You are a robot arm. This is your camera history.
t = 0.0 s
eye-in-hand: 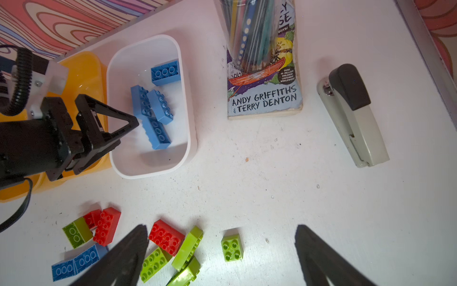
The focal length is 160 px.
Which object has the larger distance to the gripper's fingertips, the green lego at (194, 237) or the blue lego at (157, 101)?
blue lego
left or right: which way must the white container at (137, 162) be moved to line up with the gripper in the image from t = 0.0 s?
right
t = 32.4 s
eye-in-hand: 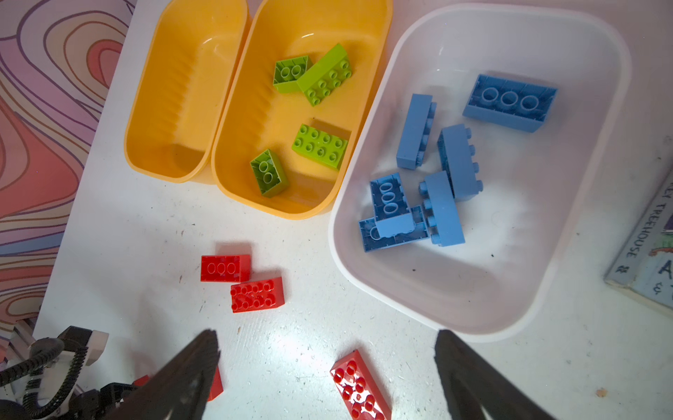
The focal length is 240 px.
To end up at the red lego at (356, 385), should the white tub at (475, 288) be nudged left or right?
left
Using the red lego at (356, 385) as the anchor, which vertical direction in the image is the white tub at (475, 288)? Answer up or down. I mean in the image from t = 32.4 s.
up
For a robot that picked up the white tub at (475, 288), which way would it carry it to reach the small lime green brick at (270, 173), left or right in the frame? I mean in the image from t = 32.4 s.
left
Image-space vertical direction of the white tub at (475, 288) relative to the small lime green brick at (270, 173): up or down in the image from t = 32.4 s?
down
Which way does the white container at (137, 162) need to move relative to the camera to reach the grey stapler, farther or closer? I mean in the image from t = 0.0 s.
closer
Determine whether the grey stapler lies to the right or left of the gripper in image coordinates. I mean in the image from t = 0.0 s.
right
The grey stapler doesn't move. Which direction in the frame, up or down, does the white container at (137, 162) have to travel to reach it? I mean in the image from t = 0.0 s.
up
